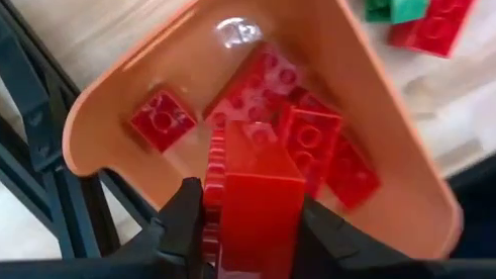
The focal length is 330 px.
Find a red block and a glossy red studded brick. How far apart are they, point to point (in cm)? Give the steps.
Red block: at (163, 120), depth ~ 20.5 cm
Glossy red studded brick: at (352, 179), depth ~ 24.0 cm
Gap in the image plane ~ 14.0 cm
Depth gap = 24.0 - 20.5 = 3.5 cm
Straight-line distance = sqrt(gap in the image plane**2 + depth gap**2) = sqrt(14.0**2 + 3.5**2) = 14.4 cm
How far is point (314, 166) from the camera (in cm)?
19.5
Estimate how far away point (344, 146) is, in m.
0.23
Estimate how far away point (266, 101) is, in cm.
20.6
